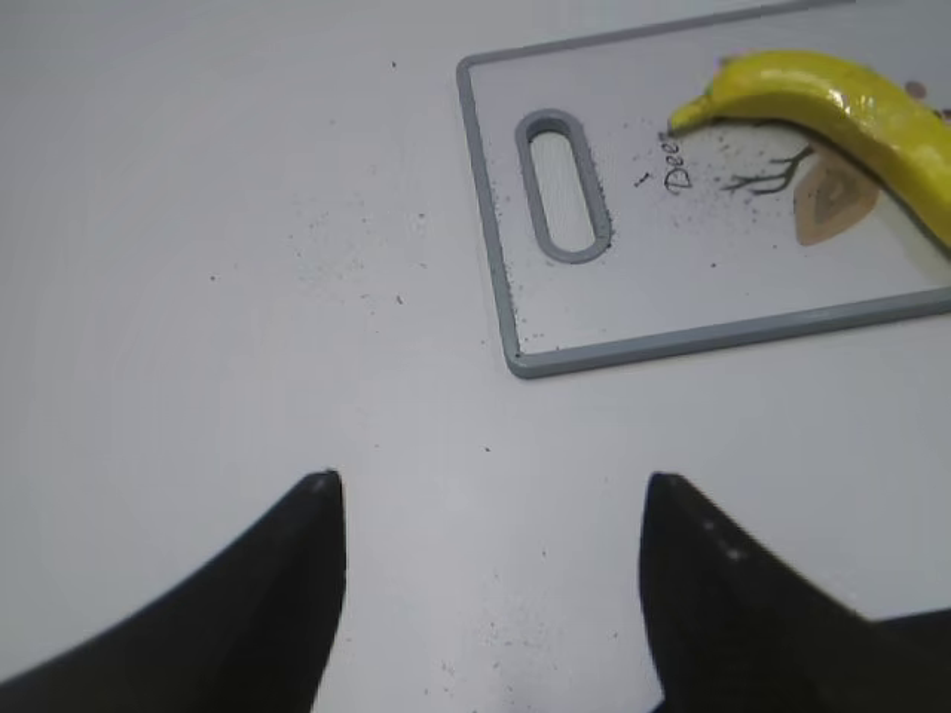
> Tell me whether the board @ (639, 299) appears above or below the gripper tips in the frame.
Above.
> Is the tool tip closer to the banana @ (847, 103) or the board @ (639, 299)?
The board.
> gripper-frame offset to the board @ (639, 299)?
Right 77 mm, down 40 mm, forward 248 mm.
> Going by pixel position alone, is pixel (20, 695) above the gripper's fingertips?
No.
